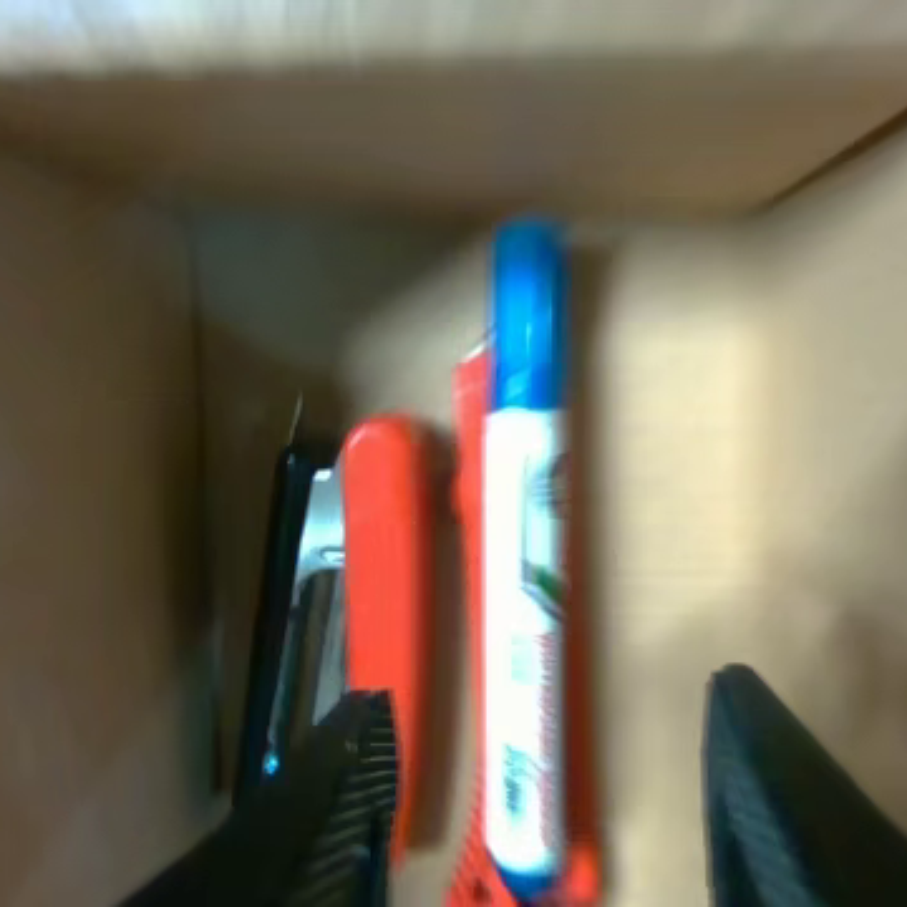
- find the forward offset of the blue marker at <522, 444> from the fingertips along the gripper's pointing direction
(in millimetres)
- Measured along the approach axis, the fingertips are short of the blue marker at <522, 444> by 85 mm.
